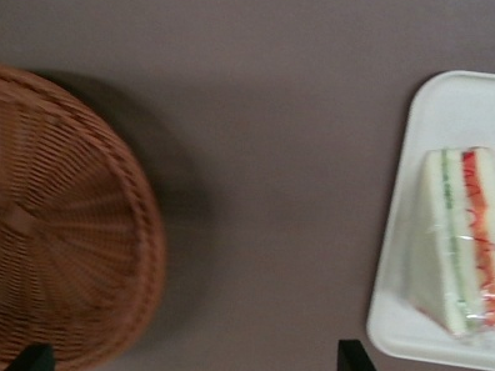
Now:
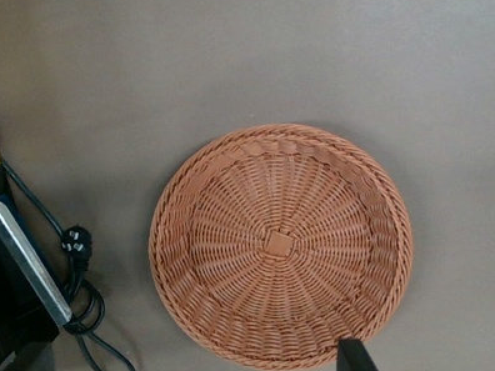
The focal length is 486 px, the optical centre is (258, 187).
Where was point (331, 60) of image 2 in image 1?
[127, 3]
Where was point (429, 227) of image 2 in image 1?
[216, 253]
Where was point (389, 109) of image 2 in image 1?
[191, 90]
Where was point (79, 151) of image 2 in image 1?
out of view
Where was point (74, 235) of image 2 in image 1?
out of view
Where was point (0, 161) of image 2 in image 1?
out of view
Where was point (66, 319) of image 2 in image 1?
out of view
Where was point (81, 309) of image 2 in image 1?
out of view
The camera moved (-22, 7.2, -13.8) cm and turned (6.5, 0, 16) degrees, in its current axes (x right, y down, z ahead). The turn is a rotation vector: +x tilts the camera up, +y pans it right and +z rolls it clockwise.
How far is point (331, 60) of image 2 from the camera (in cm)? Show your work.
Match in image 1: (127, 3)
Lens distortion: small
Without the rotation = (127, 3) rotated by (-6.5, 0, -16) degrees = (94, 104)
Shift in x = 94 - 331 = -237 px
Pixels from centre = 94 - 258 = -164 px
Depth = (focal length * move right - pixels from centre * move ahead) / shift = (486 * (-22) - (-164) * (-13.8)) / (-237) = (-10692 - 2263.2) / (-237) = -12955.2 / (-237) = 54.7 cm
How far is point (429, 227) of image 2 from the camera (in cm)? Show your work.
Match in image 1: (216, 253)
Lens distortion: small
Without the rotation = (216, 253) rotated by (-6.5, 0, -16) degrees = (243, 319)
Shift in x = 243 - 429 = -186 px
Pixels from centre = 243 - 258 = -15 px
Depth = (focal length * move right - pixels from centre * move ahead) / shift = (486 * (-22) - (-15) * (-13.8)) / (-186) = (-10692 - 207) / (-186) = -10899 / (-186) = 58.6 cm
